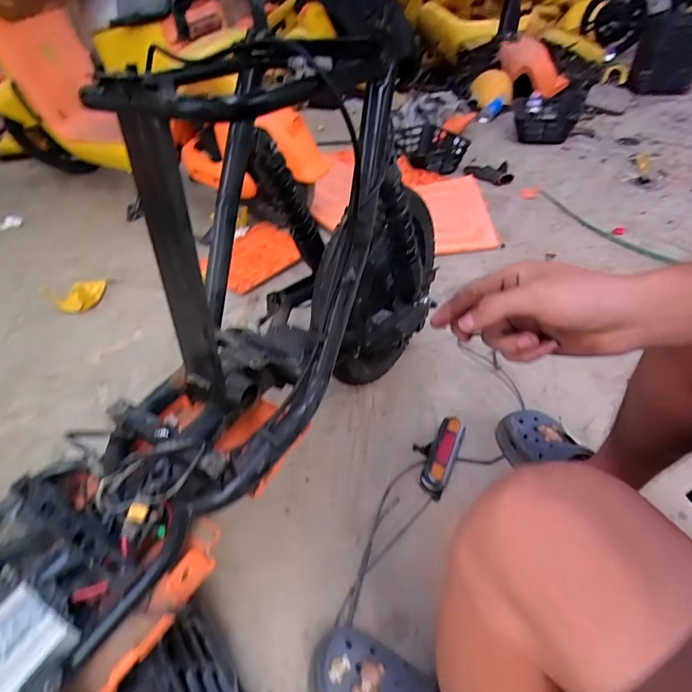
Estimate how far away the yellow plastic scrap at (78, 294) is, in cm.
119.6
